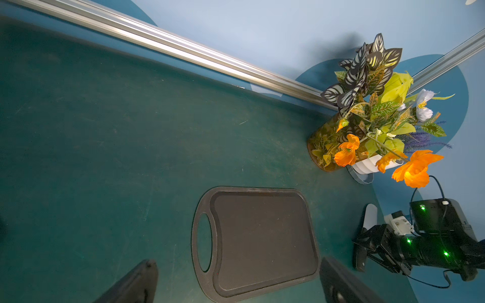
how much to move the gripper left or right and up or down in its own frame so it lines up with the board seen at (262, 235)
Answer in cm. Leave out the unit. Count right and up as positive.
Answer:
[4.9, -22.0]
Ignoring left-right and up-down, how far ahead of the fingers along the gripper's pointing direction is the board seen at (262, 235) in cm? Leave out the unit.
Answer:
20.1
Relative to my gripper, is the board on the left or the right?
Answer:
right
